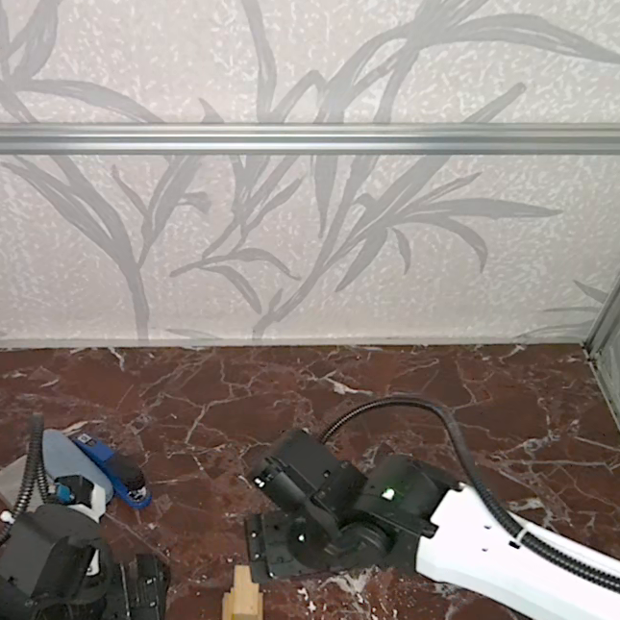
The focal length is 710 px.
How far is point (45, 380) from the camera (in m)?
1.198
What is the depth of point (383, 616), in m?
0.926
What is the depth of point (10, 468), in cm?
104.3
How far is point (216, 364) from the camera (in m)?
1.220
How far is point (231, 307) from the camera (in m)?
1.229
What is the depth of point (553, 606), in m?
0.485
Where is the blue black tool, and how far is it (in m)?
(127, 481), 1.012 m
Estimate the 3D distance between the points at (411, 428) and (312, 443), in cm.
57.5
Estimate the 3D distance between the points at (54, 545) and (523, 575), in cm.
33.6
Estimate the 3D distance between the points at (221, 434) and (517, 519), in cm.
65.2
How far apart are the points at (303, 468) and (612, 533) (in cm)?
65.5
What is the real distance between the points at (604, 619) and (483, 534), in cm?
9.0
